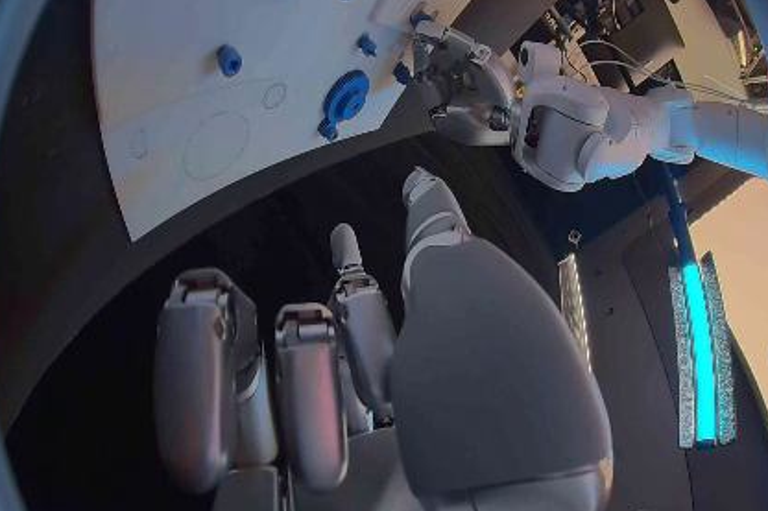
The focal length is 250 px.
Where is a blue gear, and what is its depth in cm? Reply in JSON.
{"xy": [346, 100], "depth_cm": 24.5}
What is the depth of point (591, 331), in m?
1.66
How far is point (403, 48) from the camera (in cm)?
26.3
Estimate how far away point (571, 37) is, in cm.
88.1
